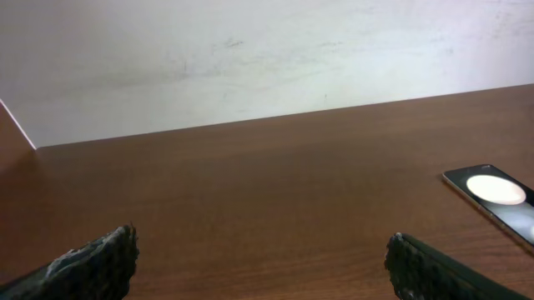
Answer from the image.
Q1. Would a move to the left bring the gripper in line with the phone? Reply YES or NO.
A1. NO.

Q2. What's the remaining forward stroke to the phone (m)?
A2. 0.197 m.

